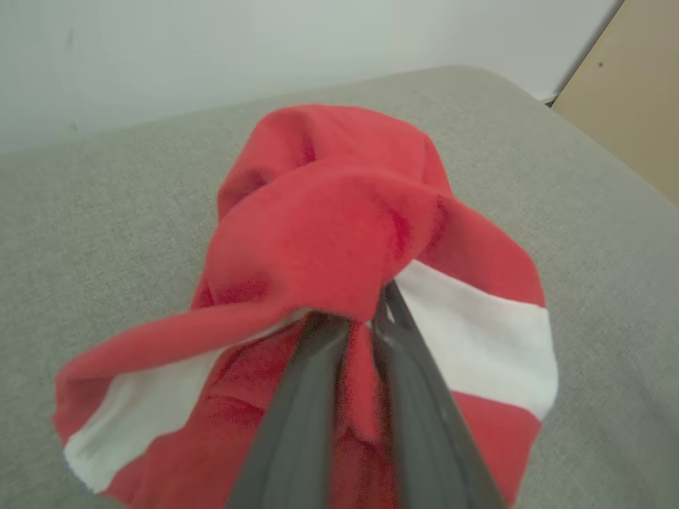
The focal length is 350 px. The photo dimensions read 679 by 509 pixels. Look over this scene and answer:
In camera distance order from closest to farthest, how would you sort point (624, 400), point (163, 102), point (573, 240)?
point (624, 400)
point (573, 240)
point (163, 102)

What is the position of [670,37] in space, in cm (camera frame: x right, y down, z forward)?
(70.9, -46.7, 69.1)

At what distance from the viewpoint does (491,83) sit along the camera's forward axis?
493 mm

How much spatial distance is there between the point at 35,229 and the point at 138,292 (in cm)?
7.4

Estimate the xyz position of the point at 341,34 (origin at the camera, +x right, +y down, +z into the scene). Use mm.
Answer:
(2, -320, 504)

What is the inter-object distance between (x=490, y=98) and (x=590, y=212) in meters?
0.21

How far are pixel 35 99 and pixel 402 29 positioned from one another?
0.51 m

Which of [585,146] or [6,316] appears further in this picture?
[585,146]

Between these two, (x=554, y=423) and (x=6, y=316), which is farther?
(x=554, y=423)

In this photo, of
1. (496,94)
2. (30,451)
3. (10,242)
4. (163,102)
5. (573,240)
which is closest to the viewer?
(30,451)

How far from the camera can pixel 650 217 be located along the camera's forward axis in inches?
14.47

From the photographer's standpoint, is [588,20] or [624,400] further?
[588,20]

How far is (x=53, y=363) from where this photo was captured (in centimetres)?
14.4

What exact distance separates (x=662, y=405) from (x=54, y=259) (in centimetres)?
39.6

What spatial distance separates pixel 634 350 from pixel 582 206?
15.8cm

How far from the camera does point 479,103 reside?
44.3 centimetres

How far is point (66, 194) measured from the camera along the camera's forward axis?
206 millimetres

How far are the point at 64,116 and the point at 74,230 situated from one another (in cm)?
26.7

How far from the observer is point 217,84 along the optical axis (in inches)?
17.54

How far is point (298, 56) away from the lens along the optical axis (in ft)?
1.59

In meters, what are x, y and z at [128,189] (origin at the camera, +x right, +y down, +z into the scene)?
(-0.134, -0.041, 0.218)

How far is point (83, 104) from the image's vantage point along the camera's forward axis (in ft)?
1.21

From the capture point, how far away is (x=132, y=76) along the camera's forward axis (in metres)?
0.38
